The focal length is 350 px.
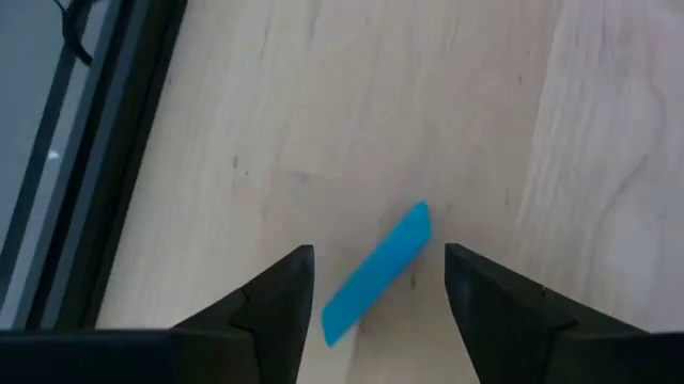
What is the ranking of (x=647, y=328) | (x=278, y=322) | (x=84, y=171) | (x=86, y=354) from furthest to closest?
(x=84, y=171) > (x=647, y=328) > (x=278, y=322) > (x=86, y=354)

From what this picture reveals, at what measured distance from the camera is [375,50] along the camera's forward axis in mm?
135

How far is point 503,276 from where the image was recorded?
0.080 meters

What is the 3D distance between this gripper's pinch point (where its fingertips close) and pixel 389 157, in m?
0.040

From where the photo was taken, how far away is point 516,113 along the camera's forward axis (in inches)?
4.90

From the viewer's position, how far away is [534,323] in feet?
0.204

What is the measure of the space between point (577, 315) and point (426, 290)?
65 millimetres

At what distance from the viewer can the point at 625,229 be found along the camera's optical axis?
0.115 metres

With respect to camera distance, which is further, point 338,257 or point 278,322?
point 338,257

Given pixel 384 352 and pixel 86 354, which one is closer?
pixel 86 354

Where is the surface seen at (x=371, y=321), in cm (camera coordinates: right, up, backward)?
(1.0, -4.6, -12.7)

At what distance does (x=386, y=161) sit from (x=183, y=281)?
95mm

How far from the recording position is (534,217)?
121mm

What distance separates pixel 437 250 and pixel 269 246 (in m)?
0.064

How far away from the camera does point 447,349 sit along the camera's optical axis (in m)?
0.122

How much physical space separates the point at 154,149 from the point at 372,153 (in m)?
0.094

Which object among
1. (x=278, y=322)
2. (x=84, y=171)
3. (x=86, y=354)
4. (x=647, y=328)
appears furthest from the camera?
(x=84, y=171)

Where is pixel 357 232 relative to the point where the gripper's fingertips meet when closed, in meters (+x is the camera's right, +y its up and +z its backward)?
(-0.005, 0.005, -0.021)

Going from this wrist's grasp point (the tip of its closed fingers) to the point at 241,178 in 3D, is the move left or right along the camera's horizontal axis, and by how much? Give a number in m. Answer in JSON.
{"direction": "left", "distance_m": 0.052}

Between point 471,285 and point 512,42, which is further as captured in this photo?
point 512,42

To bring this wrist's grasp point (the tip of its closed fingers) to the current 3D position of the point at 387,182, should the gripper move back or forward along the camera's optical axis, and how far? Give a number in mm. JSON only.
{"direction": "forward", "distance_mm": 21}

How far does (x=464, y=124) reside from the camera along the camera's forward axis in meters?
0.127

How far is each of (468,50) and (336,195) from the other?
74mm

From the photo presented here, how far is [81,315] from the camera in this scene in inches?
5.61

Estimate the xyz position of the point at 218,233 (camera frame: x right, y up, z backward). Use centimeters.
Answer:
(-5.1, -1.5, -14.0)

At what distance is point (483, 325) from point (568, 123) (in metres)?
0.083

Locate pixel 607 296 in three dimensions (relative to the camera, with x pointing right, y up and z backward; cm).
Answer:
(8.8, -3.4, -11.5)
